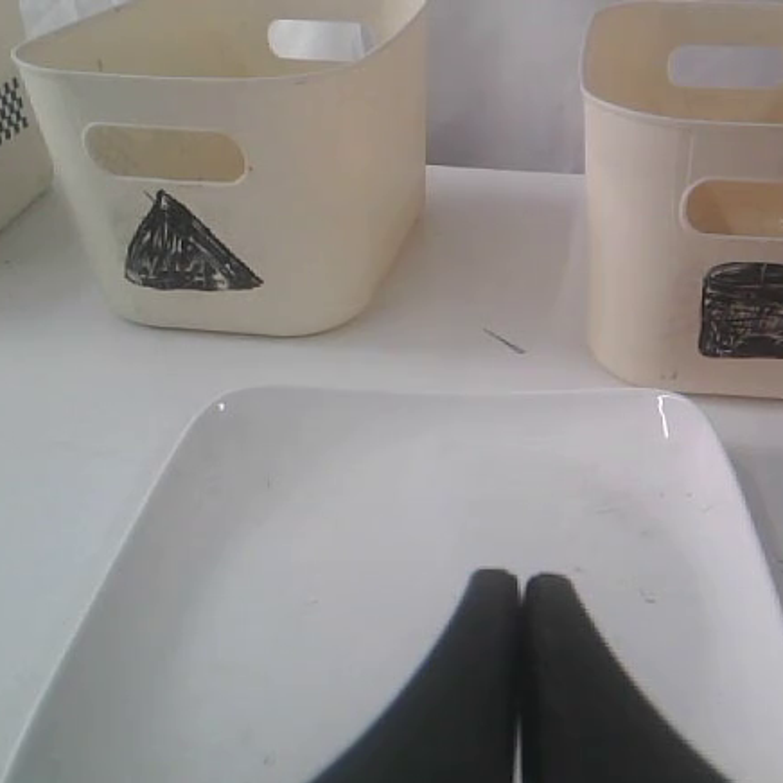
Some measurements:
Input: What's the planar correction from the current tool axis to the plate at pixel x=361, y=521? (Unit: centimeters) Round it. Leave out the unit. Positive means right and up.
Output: [-7, -12]
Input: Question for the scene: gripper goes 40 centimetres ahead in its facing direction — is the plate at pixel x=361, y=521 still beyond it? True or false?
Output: False.
